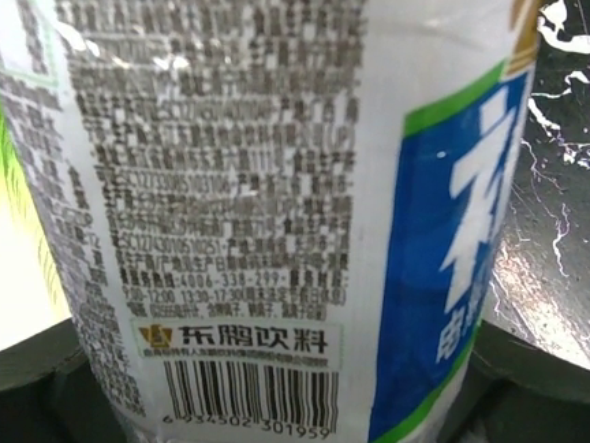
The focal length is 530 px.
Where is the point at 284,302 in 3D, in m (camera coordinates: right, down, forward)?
(-0.001, 0.010, 0.068)

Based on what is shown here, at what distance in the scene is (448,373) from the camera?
7.9 centimetres

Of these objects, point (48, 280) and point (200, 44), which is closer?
point (200, 44)

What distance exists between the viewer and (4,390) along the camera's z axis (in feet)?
0.212

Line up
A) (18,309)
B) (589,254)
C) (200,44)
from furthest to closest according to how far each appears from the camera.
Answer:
(18,309) > (589,254) > (200,44)

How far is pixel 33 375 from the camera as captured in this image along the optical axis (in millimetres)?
75

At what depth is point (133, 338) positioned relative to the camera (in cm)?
7.3

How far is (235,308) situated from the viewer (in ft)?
0.226

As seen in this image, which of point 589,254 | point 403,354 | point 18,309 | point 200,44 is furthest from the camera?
point 18,309

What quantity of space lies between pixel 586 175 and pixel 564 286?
67 millimetres

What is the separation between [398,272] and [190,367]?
1.28 inches

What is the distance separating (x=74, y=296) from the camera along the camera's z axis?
73mm

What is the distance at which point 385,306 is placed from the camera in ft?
0.222

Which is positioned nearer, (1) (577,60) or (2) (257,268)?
(2) (257,268)

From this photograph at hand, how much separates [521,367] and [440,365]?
0.014 metres

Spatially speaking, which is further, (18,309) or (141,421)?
(18,309)

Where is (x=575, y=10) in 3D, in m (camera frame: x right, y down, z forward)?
(0.174, -0.131, 0.327)

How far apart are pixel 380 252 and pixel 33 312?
32.8 cm

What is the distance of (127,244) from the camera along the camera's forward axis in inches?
2.52

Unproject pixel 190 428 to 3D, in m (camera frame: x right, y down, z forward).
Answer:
(-0.016, 0.032, 0.084)

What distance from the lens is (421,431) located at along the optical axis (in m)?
0.084

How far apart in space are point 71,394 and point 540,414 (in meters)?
0.064
